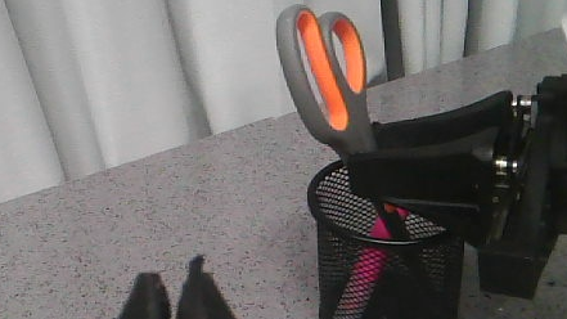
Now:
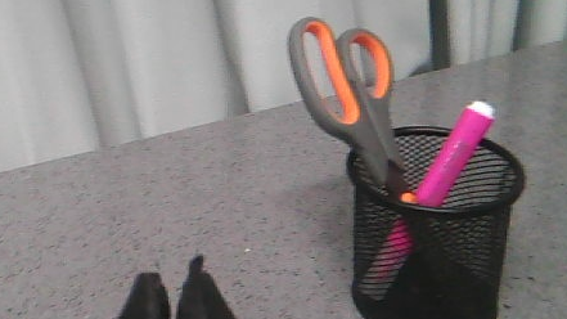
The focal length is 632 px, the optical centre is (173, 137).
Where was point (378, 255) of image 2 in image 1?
[338, 291]
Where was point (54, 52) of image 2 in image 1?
[8, 93]
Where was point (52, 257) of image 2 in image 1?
[18, 307]
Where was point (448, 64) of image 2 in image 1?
[402, 74]
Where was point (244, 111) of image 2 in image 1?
[206, 133]
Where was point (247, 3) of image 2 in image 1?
[199, 28]
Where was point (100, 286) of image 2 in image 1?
out of view
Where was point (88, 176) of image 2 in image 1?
[51, 215]
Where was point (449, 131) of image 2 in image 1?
hidden
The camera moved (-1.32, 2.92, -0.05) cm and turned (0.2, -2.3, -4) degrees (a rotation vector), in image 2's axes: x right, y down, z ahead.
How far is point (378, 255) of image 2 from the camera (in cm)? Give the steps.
Match in image 1: (338, 291)
Lens distortion: small
With the camera's turn undone = (338, 291) rotated by (-0.2, 2.3, 4) degrees = (354, 307)
Shift in y = 307 - 255 = 52 px
Pixels from centre = 307 - 137 = 170 px
Depth = (focal length × move down - pixels from centre × move ahead) / shift = (632 × 2.92 - 170 × (-0.05)) / 52 = (1845.44 - (-8.5)) / 52 = 1853.94 / 52 = 35.7 cm
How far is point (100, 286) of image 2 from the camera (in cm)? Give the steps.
Match in image 1: out of view, so can't triangulate
Depth ≈ 43.7 cm
